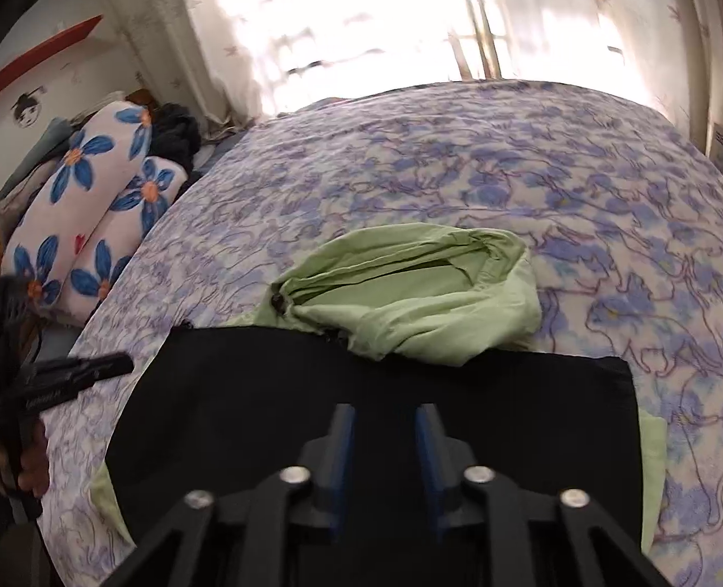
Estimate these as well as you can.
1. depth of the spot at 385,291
Approx. 13.4 in
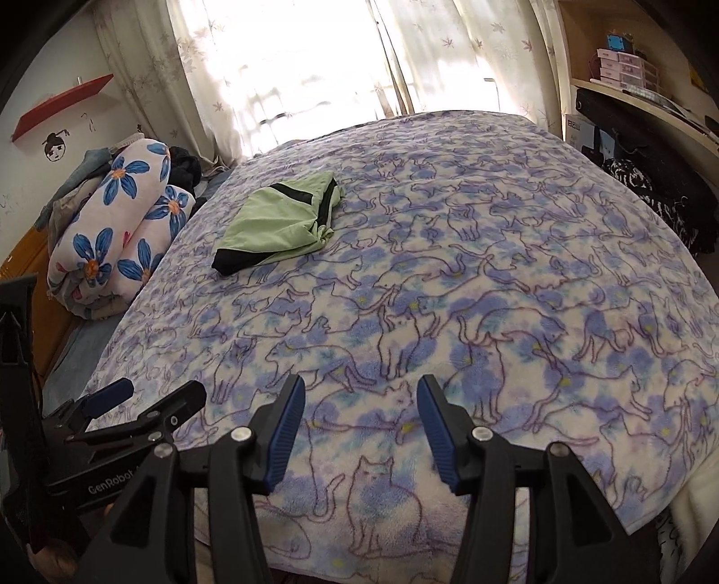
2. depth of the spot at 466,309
Approx. 13.5 in
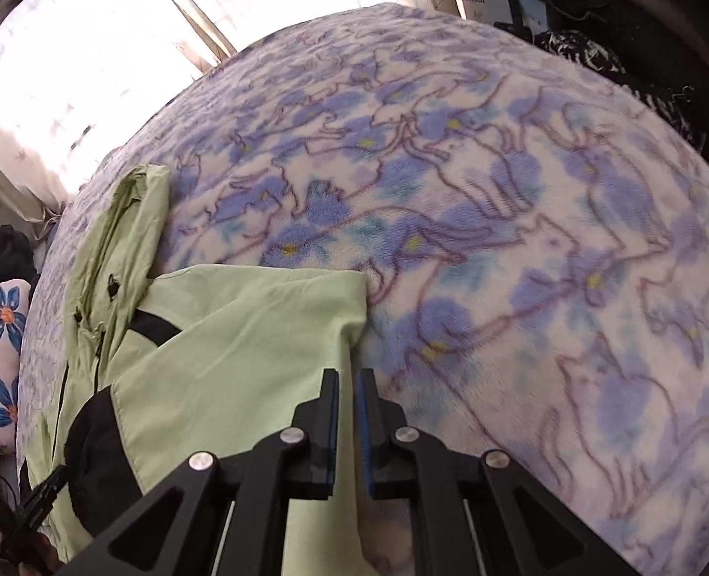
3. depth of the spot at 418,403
Approx. 5.7 in
